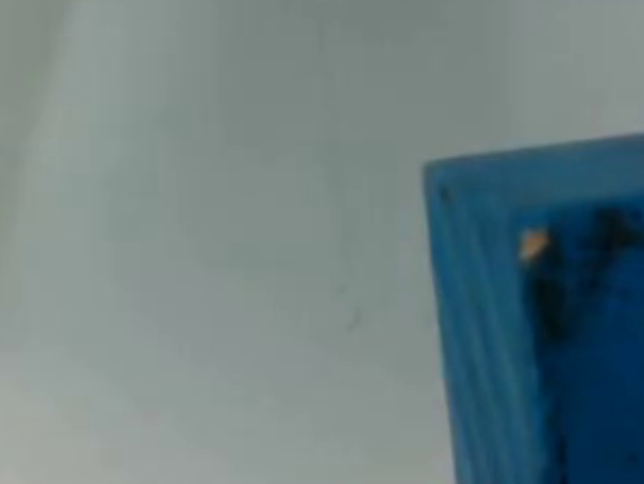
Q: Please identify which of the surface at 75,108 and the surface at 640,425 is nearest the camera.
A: The surface at 640,425
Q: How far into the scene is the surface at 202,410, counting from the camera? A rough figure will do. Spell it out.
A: Two hundred seventy-nine millimetres
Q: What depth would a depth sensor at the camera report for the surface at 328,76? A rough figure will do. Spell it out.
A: Two hundred eighty-eight millimetres
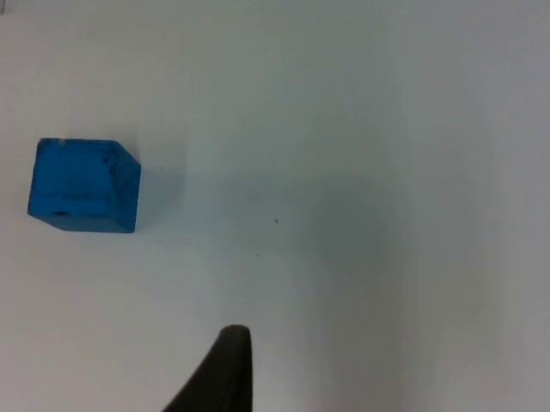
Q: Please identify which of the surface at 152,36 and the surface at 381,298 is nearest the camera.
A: The surface at 381,298
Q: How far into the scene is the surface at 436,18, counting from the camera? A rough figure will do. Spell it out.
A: Three hundred ninety-two millimetres
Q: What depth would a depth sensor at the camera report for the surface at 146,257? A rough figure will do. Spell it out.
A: Three hundred fifty-eight millimetres
